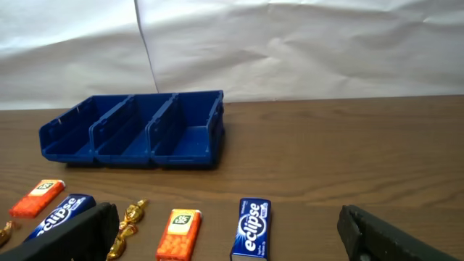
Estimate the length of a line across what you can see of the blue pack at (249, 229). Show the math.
Actual size ≈ 3.4 cm
Edge pixels: (237, 229), (268, 230)
Size in the image = sqrt((268 - 237)^2 + (230 - 229)^2) = 31 px
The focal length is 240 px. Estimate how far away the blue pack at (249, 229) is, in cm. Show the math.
Distance from the camera = focal length * actual size / size in the image = 240 * 3.4 / 31 = 26.3 cm
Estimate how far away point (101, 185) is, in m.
0.38
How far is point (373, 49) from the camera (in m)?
0.52
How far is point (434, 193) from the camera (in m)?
0.31
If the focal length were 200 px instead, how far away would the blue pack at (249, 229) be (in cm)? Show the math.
Distance from the camera = focal length * actual size / size in the image = 200 * 3.4 / 31 = 21.9 cm
